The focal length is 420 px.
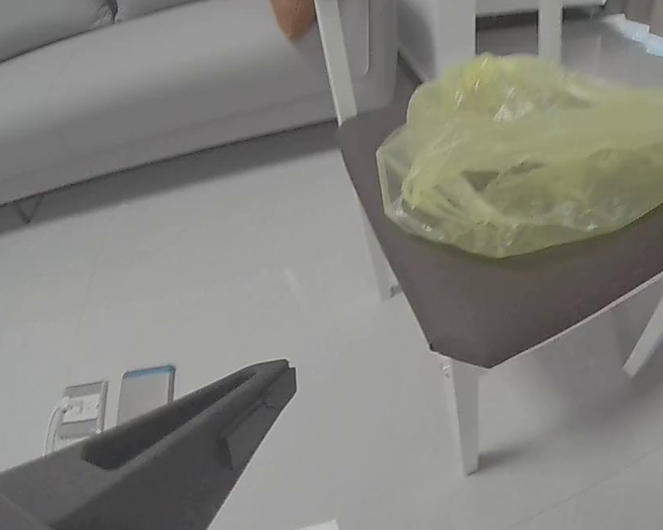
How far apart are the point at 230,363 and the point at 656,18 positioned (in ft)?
6.95

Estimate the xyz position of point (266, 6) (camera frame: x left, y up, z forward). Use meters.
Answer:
(0.217, 0.676, 1.006)

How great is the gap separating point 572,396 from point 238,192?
0.97 meters

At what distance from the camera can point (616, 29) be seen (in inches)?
56.57

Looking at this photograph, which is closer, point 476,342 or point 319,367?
point 476,342

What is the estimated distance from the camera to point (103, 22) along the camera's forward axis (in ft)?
4.20

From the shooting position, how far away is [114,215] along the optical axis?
1.25m

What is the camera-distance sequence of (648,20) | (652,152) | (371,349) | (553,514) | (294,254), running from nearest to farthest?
(652,152) < (553,514) < (371,349) < (294,254) < (648,20)

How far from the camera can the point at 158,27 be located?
109.5cm

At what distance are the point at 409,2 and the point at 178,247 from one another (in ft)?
3.34

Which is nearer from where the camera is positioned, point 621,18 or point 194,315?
point 194,315

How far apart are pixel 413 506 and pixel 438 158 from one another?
1.791ft

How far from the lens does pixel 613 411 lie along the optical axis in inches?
22.94

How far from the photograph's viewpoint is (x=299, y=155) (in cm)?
124.5

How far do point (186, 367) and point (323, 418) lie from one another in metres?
0.31

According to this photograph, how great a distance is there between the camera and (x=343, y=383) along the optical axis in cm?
76.9

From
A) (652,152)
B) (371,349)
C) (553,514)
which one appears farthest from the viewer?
(371,349)

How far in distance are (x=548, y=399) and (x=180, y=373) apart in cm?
69.1

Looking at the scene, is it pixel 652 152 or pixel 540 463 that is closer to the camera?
pixel 652 152

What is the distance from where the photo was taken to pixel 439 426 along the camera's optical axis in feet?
2.20

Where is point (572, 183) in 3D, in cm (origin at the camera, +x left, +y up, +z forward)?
(-18.5, 5.8, 27.8)

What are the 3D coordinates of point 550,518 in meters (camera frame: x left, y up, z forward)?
(-0.286, -0.397, 0.529)

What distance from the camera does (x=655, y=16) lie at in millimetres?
1245
